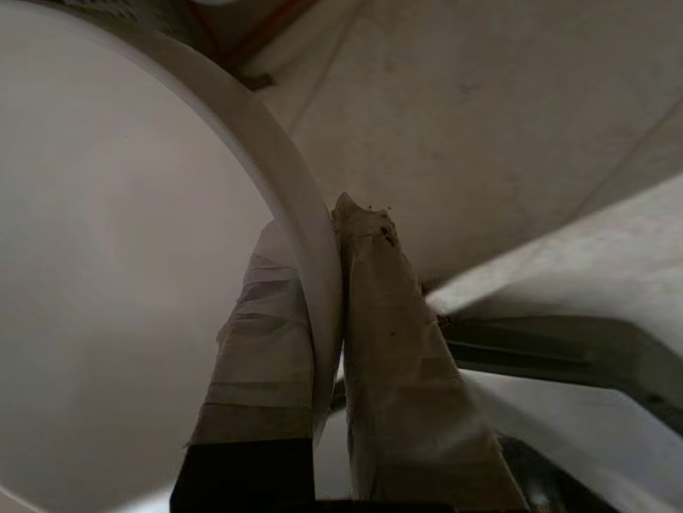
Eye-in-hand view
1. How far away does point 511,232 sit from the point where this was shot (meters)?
0.694 m.
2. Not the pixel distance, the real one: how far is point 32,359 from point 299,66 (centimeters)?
59.8 cm.
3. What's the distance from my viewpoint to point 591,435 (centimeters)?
50.2 cm.
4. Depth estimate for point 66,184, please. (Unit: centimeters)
13.7 cm.
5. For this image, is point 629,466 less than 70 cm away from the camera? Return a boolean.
True
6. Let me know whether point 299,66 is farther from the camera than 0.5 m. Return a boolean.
True
